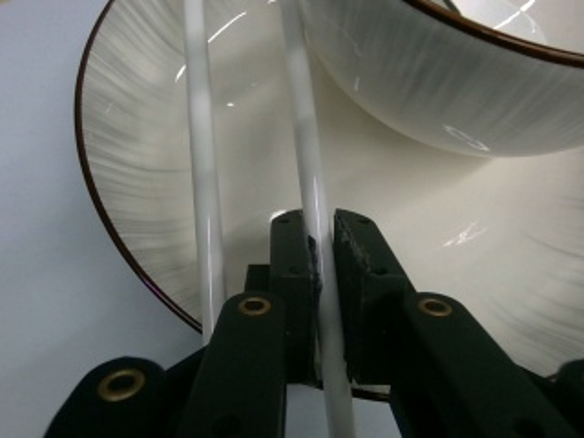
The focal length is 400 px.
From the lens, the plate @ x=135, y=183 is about 11.2 cm away.
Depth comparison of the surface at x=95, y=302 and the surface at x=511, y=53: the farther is the surface at x=95, y=302.
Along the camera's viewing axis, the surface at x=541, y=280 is 11.8 cm out.
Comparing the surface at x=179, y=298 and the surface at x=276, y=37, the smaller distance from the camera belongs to the surface at x=179, y=298.
